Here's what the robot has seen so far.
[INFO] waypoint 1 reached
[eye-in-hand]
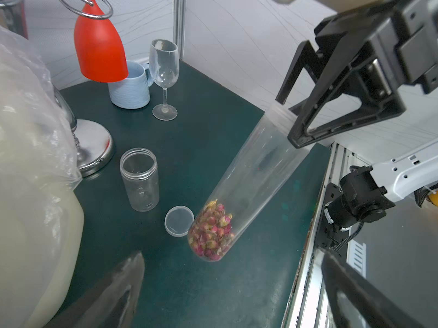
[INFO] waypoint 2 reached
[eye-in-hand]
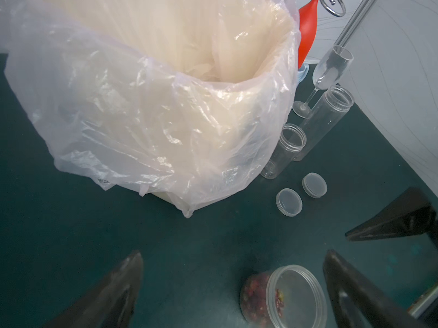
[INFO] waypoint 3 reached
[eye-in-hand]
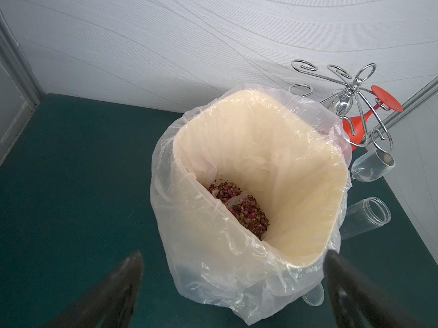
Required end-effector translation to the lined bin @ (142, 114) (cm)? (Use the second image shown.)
Should be 5.3 centimeters to the left, 6.1 centimeters up and 4.7 centimeters forward.
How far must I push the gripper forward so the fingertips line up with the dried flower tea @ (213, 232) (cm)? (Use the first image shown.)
About 9.2 centimeters, forward only.
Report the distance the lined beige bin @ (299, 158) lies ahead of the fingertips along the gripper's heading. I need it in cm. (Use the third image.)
The lined beige bin @ (299, 158): 20.3 centimeters.
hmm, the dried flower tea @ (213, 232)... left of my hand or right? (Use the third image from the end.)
The dried flower tea @ (213, 232)? left.
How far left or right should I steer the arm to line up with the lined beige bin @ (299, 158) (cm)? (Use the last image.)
Roughly 11.0 centimeters to the right.
